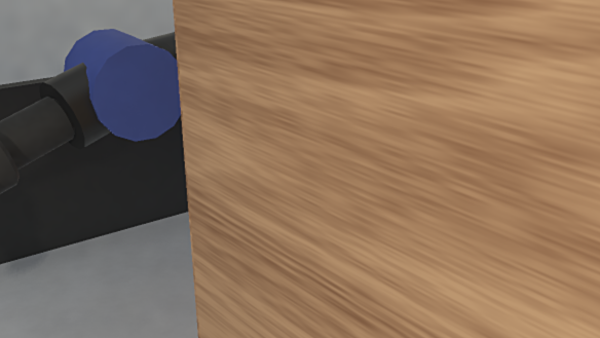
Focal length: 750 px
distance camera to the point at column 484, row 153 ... 27.8 centimeters
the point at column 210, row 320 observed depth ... 50.1 centimeters
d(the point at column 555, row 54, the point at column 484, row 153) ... 4.9 centimeters
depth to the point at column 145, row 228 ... 102.4 centimeters
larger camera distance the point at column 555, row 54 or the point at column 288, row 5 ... the point at column 288, row 5
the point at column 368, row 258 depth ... 34.9 centimeters
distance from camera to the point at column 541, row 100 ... 25.2 centimeters
